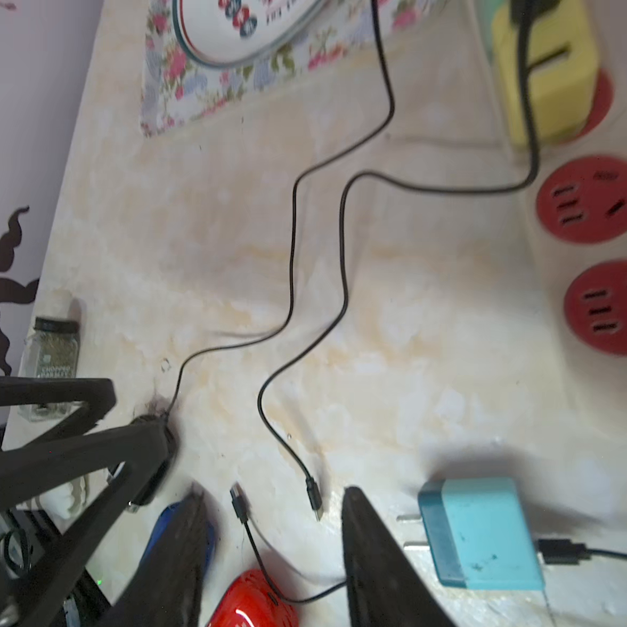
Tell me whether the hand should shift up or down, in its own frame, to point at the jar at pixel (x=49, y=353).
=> down
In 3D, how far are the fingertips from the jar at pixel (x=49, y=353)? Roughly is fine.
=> 39cm
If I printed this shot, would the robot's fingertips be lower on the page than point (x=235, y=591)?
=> no
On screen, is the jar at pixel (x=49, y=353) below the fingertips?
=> no
